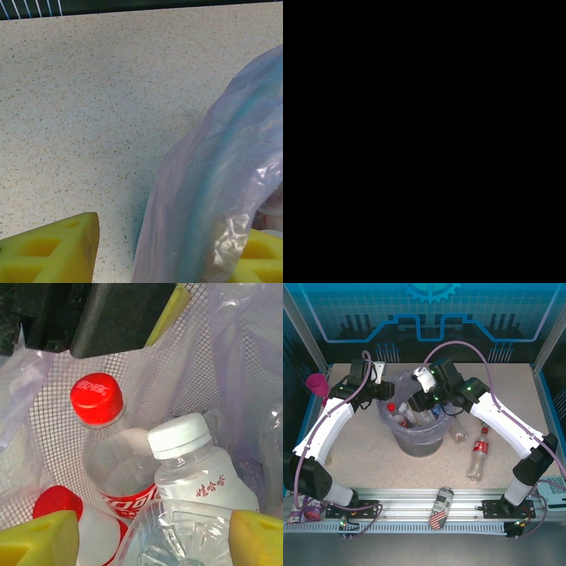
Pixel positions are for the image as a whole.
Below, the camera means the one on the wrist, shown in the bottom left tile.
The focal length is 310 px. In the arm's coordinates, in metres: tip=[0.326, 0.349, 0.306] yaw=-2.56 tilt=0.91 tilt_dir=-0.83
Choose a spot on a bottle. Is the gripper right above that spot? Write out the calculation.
Bottle: at (171, 558)
Where the gripper would land: (188, 540)
Offset right in the picture ≈ -0.011 m
Offset up in the picture ≈ -0.010 m
Picture right, in the arm's axes = (cos(yaw), sin(yaw)) = (cos(-2.56), sin(-2.56)) = (-0.836, -0.549)
Picture up, in the arm's axes = (-sin(yaw), cos(yaw)) = (0.549, -0.836)
Move = offset right × picture right + offset up × picture up = -0.011 × (-0.836, -0.549) + (-0.010) × (0.549, -0.836) = (0.004, 0.014) m
Goal = tip + move = (0.326, 0.349) + (0.004, 0.014) = (0.330, 0.363) m
Length of the move = √(0.004² + 0.014²) = 0.015 m
Lined up (within 0.02 m)? 0.015 < 0.02, so yes
